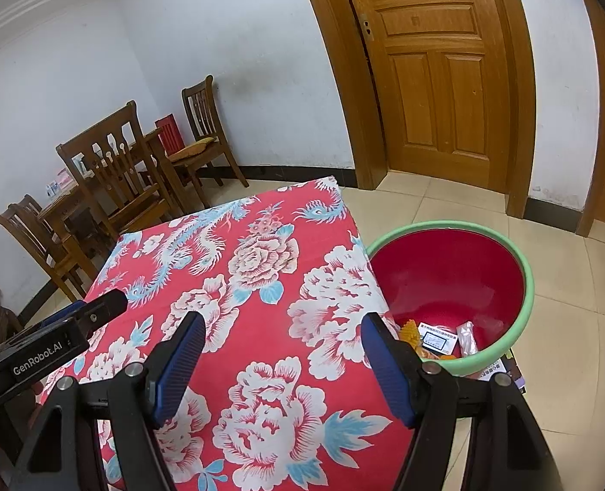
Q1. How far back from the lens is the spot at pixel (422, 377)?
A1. 2.6 in

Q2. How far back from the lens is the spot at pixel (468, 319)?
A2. 17.1 in

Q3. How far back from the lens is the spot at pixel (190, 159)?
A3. 63.4 in

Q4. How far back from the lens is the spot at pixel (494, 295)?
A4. 13.4 in

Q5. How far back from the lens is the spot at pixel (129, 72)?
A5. 71.2 in

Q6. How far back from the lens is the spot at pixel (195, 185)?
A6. 65.7 in

